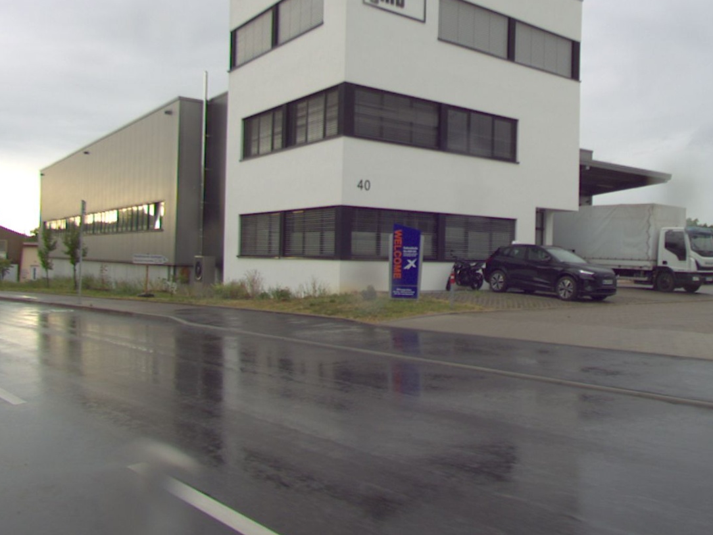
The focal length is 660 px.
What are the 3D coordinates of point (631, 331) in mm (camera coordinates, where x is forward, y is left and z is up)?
(11365, -4931, -1130)

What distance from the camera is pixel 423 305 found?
16.9 meters

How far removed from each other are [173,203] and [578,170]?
1795 cm

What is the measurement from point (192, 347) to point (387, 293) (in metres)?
13.3

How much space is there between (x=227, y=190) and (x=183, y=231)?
4.38m

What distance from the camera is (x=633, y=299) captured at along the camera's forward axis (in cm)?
2110

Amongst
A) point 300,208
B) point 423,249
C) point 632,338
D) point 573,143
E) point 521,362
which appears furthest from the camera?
point 573,143

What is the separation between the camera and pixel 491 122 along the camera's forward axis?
23.7 m

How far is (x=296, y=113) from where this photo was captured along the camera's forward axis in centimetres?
2306

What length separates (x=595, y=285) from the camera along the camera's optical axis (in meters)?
18.5

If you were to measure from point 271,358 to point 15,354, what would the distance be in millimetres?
12711

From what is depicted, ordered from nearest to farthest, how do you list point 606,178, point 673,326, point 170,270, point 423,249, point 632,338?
point 632,338 < point 673,326 < point 423,249 < point 170,270 < point 606,178

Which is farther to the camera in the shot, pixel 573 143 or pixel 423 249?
pixel 573 143

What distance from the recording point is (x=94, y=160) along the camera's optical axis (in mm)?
44020

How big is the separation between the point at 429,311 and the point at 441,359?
7.05 metres

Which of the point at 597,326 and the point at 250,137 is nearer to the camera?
the point at 597,326

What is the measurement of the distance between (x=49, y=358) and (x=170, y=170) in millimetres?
21967

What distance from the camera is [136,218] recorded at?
3628cm

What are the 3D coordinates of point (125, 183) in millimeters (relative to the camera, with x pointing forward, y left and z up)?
(37425, 12417, 4476)

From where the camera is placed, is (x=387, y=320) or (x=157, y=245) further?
(x=157, y=245)

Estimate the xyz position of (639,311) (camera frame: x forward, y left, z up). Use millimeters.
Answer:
(16273, -7310, -1127)

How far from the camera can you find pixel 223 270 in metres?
27.7

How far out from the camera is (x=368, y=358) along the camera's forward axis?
20593 mm
